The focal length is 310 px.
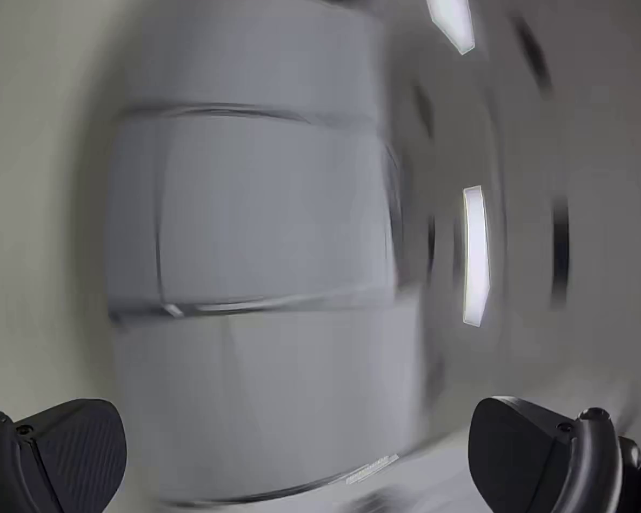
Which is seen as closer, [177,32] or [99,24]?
[99,24]

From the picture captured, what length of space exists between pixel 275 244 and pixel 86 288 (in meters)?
0.92

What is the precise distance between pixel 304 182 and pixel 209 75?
78.5 centimetres

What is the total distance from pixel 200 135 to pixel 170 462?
180.3 cm

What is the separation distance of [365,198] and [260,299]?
2.547 feet

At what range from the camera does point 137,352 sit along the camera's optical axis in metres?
1.30

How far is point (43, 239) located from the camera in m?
0.53

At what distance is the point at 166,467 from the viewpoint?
1.34m

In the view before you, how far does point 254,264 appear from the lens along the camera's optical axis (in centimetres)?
148.2

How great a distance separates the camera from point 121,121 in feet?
4.11

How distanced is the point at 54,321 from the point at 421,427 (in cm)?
211.6

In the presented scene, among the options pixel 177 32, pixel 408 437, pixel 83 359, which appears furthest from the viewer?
pixel 408 437

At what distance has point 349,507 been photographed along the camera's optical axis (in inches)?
70.83

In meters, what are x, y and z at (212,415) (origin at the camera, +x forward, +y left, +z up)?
(1.417, 0.562, -0.847)

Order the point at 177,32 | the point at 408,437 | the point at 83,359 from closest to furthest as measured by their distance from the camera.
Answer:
1. the point at 83,359
2. the point at 177,32
3. the point at 408,437

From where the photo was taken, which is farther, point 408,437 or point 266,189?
point 408,437

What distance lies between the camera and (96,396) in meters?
0.66

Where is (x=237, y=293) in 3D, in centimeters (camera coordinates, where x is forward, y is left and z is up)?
(145.9, 40.5, -18.3)

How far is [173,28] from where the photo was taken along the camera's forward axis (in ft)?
4.27

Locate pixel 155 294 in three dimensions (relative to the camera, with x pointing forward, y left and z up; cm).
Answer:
(133.6, 79.5, -18.6)

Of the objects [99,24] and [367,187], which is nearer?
[99,24]

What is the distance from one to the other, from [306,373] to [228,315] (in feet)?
1.71

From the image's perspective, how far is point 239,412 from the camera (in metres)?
1.46
